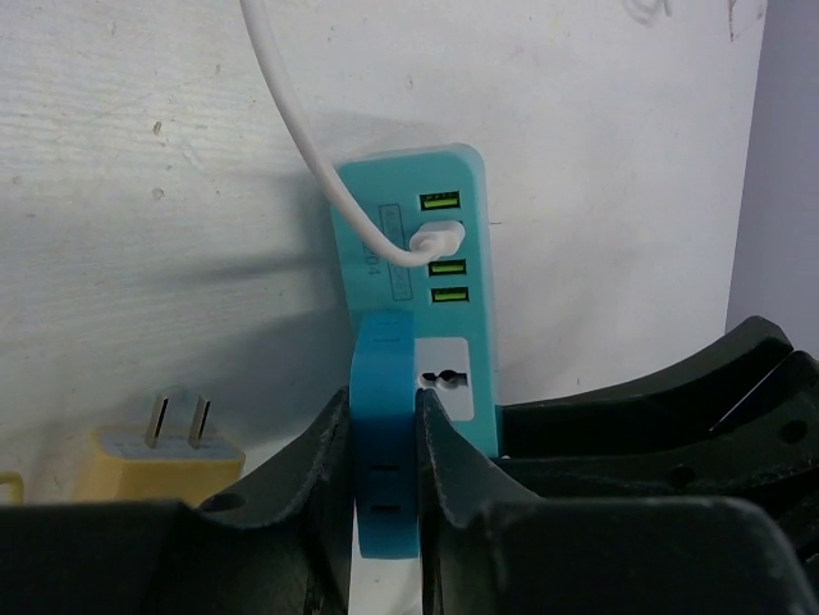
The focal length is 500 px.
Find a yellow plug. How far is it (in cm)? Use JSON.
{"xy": [135, 464], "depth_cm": 12.8}
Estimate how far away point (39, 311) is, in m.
0.130
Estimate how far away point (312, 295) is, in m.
0.185
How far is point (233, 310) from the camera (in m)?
0.166
